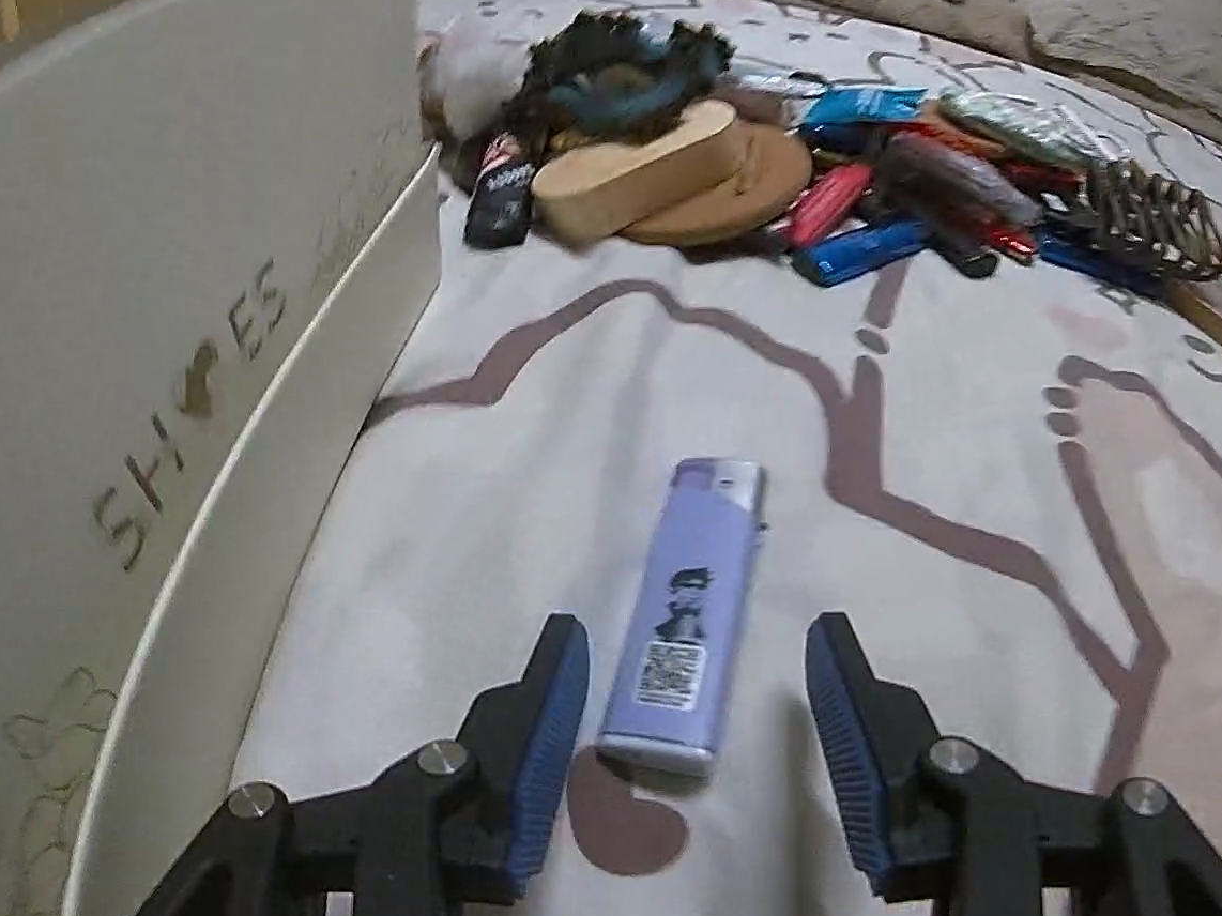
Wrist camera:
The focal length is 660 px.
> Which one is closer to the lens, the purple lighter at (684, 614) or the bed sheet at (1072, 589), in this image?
The purple lighter.
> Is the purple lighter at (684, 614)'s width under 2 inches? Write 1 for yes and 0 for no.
1
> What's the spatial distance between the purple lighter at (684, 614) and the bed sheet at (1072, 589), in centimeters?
11.2 centimeters.
